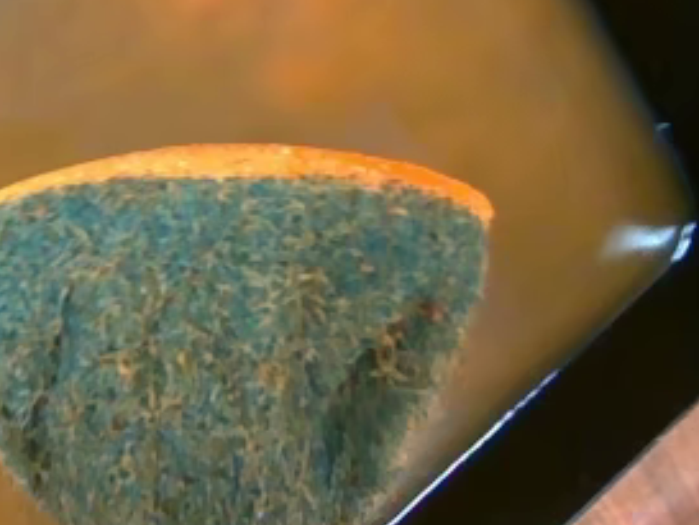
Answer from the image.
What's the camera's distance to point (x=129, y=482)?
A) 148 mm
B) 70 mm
B)
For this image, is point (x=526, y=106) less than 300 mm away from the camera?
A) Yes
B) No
A)
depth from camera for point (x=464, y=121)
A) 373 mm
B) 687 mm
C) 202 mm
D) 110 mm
C)
